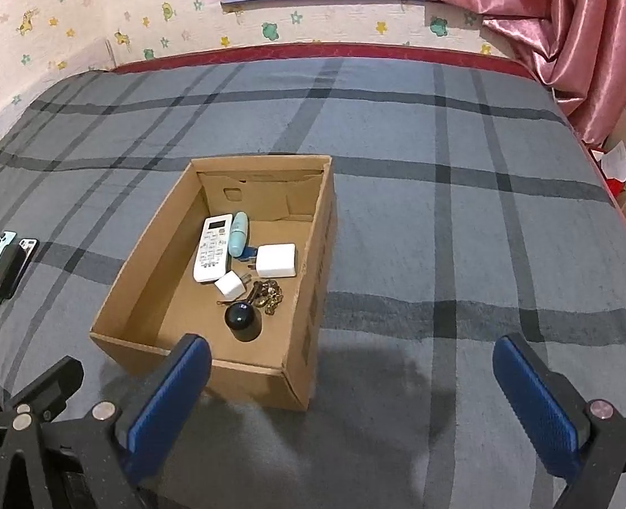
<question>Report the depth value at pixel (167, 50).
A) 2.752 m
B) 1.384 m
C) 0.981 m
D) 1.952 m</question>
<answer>B) 1.384 m</answer>
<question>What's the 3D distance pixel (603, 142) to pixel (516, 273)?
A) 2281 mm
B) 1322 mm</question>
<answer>B) 1322 mm</answer>
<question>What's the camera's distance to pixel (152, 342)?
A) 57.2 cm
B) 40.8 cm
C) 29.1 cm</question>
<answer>B) 40.8 cm</answer>
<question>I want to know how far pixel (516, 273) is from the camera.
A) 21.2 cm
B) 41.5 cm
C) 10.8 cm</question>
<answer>B) 41.5 cm</answer>
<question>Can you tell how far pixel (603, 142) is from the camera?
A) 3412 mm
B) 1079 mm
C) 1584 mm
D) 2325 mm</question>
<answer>B) 1079 mm</answer>
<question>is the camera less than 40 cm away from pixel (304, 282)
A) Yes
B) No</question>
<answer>A) Yes</answer>
